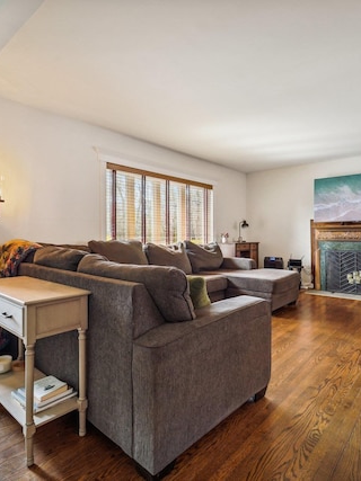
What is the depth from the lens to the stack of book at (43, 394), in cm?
154.0
